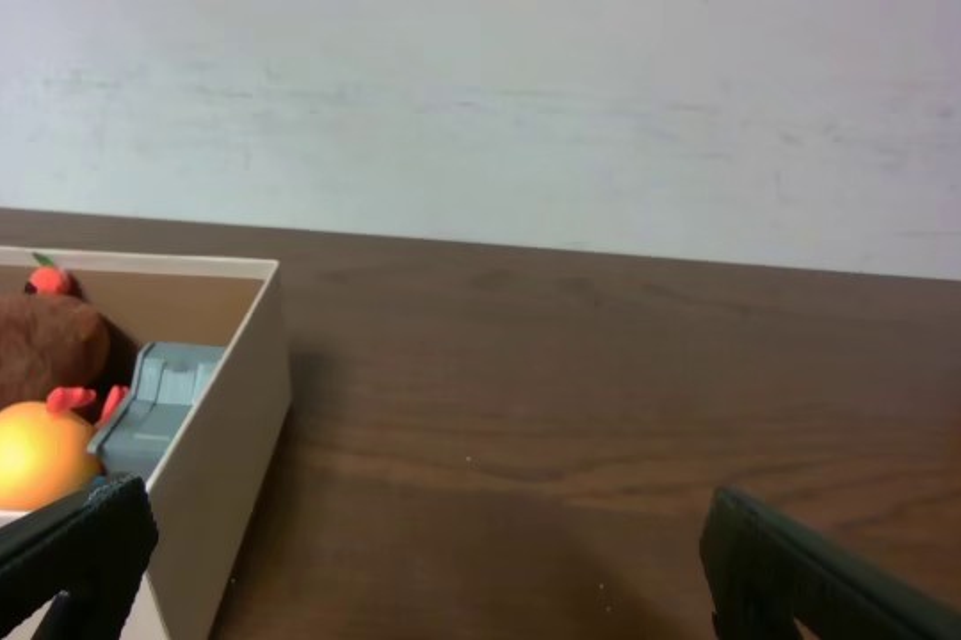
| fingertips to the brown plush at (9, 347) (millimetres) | 264 |
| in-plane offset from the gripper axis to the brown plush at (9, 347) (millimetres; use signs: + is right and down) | [-195, 55] |
